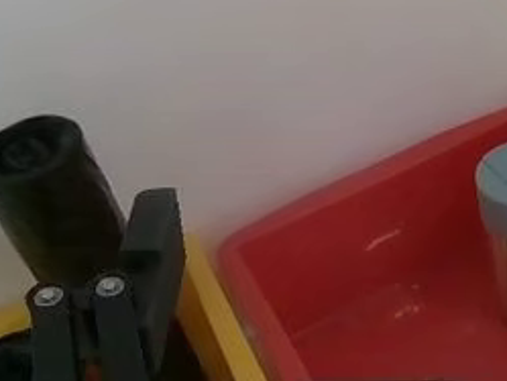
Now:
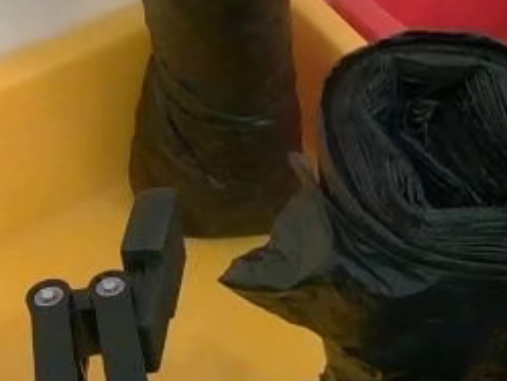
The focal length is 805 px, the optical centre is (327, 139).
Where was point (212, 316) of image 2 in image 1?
out of view
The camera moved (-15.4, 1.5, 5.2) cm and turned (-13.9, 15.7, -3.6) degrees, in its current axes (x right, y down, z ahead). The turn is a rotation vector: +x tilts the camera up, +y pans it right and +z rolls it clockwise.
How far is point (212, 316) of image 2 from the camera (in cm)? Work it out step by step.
Same point in image 1: out of view, so can't triangulate
Estimated depth: about 26.6 cm
